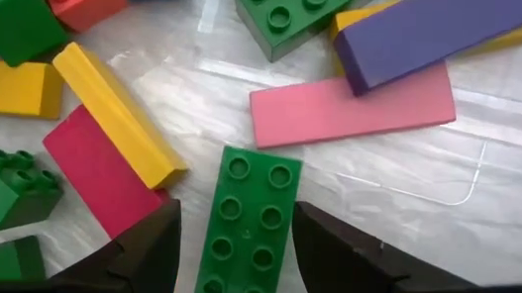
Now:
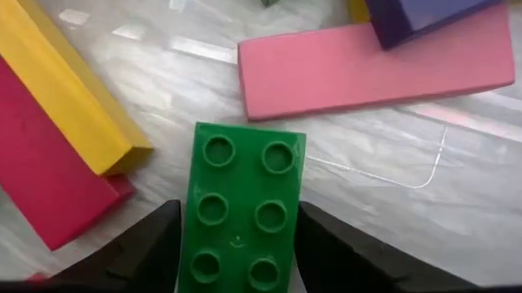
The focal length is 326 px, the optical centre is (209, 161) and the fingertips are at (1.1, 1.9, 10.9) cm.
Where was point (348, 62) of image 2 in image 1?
[329, 106]
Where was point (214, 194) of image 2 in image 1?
[232, 197]
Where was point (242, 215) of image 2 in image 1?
[251, 214]
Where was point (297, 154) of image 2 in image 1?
[294, 175]
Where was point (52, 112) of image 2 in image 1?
[118, 144]
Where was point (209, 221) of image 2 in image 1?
[227, 216]
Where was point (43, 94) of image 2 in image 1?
[112, 131]
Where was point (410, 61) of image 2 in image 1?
[375, 105]
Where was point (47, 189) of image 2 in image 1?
[112, 198]
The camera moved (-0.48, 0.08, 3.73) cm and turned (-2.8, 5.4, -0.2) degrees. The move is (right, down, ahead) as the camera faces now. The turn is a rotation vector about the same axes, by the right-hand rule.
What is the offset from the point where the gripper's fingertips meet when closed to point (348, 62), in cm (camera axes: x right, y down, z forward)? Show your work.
Same point in image 1: (329, 106)
Lens distortion: small
Corrected for the turn = (329, 106) rotated by (2.8, -5.4, 0.2) degrees = (296, 92)
Shift in x = 296 - 348 = -52 px
Pixels from centre = 296 - 209 = 87 px
Depth = (focal length · move right - pixels from centre · move ahead) / shift = (326 · (-0.48) - 87 · 3.73) / (-52) = (-156.48 - 324.51) / (-52) = -480.99 / (-52) = 9.2 cm
Right of the camera = (x - centre x) · depth / focal length = (348 - 209) · 9.2 / 326 = 3.9 cm
Down from the camera = (y - centre y) · depth / focal length = (62 - 161) · 9.2 / 326 = -2.8 cm
Offset = (right, down, depth) - fingertips = (3.9, -2.8, 9.2) - (1.1, 1.9, 10.9) = (2.8, -4.7, -1.7) cm
Is that point where the fingertips would close? no
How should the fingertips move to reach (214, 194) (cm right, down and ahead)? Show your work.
Same point in image 1: (232, 197)
Lens distortion: small
Corrected for the turn = (232, 197) rotated by (2.8, -5.4, 0.2) degrees = (201, 181)
Shift in x = 201 - 214 = -13 px
Pixels from centre = 201 - 209 = -8 px
Depth = (focal length · move right - pixels from centre · move ahead) / shift = (326 · (-0.48) - (-8) · 3.73) / (-13) = (-156.48 - (-29.84)) / (-13) = -126.64 / (-13) = 9.7 cm
Right of the camera = (x - centre x) · depth / focal length = (214 - 209) · 9.7 / 326 = 0.1 cm
Down from the camera = (y - centre y) · depth / focal length = (194 - 161) · 9.7 / 326 = 1.0 cm
Offset = (right, down, depth) - fingertips = (0.1, 1.0, 9.7) - (1.1, 1.9, 10.9) = (-1.0, -0.9, -1.2) cm
Is that point where the fingertips would close? maybe
